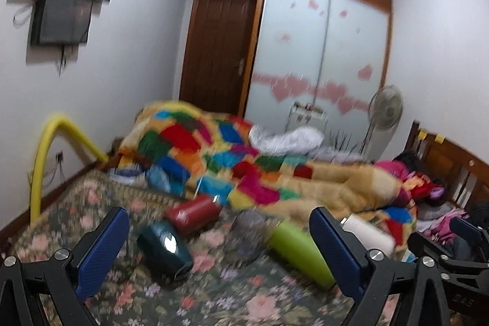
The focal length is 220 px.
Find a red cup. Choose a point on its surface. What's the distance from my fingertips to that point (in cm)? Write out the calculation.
Where the fingertips would meet: at (219, 203), depth ≈ 13.1 cm
Red cup: at (193, 215), depth ≈ 39.2 cm
Ahead = object depth - fingertip depth = 39.2 - 13.1 = 26.1 cm
Right of the fingertips ≈ -4.9 cm
Down from the fingertips ≈ 9.2 cm
Distance = √(ahead² + right² + down²) = √(26.1² + (-4.9)² + 9.2²) = 28.1 cm
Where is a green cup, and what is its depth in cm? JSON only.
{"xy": [300, 251], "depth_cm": 32.8}
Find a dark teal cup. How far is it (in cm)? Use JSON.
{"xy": [165, 246], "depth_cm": 29.8}
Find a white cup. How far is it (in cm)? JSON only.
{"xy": [368, 232], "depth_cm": 32.6}
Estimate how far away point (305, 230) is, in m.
0.441
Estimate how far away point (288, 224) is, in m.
0.372
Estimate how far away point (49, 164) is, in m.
0.996
